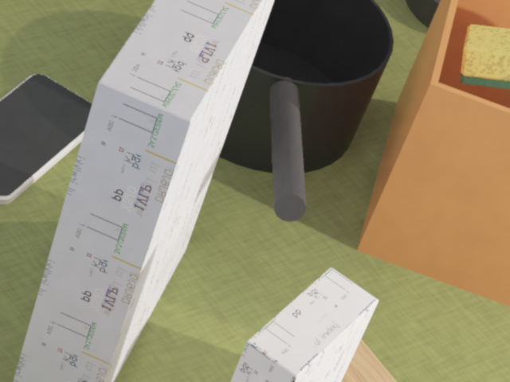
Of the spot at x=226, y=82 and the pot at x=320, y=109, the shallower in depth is the spot at x=226, y=82.
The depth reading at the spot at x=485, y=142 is 1.30 metres.
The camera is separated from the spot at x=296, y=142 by 1.29 metres.
